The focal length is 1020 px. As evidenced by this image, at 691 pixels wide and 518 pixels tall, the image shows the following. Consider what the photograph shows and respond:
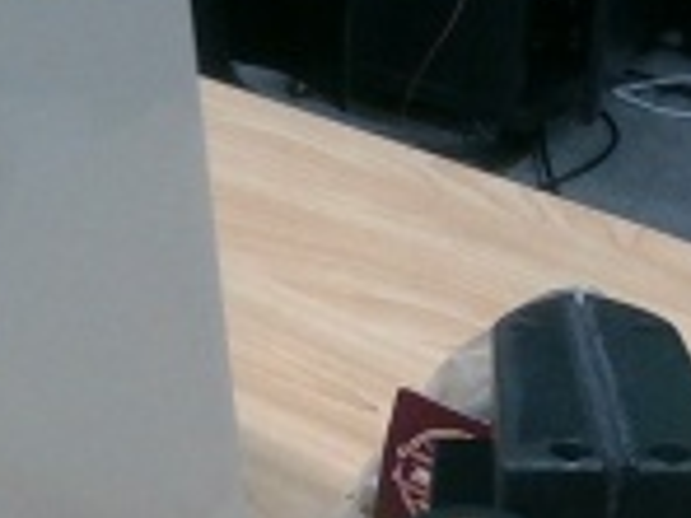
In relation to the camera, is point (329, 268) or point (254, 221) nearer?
point (329, 268)

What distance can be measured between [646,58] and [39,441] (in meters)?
2.200

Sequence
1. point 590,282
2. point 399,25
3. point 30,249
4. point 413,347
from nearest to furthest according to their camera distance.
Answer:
point 30,249, point 413,347, point 590,282, point 399,25

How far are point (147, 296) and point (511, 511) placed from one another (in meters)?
0.087

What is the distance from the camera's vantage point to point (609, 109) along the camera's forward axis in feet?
6.569

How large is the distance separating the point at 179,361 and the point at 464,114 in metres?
1.607

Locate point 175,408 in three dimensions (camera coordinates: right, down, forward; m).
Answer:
(-0.027, 0.024, 0.168)

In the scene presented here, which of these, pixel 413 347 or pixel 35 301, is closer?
pixel 35 301

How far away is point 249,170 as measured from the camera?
1.835ft

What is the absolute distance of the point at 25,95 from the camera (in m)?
0.127

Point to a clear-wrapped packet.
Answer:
(427, 459)

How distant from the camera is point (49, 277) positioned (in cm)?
13.8

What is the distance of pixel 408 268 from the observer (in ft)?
1.565

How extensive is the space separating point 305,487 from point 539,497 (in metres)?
0.292

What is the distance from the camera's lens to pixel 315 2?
1759 mm

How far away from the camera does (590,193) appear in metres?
1.734

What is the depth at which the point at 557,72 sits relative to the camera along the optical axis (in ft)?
5.910

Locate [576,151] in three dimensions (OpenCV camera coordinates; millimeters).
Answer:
(432, -199, 1866)
